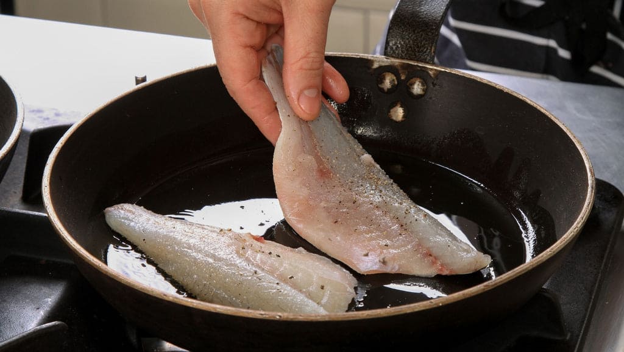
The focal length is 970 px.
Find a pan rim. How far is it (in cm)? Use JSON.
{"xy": [341, 315], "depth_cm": 44.9}
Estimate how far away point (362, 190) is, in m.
0.65
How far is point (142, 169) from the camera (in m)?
0.69
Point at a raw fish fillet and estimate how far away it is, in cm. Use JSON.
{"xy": [236, 264], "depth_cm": 57.5}
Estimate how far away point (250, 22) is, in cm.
65.8
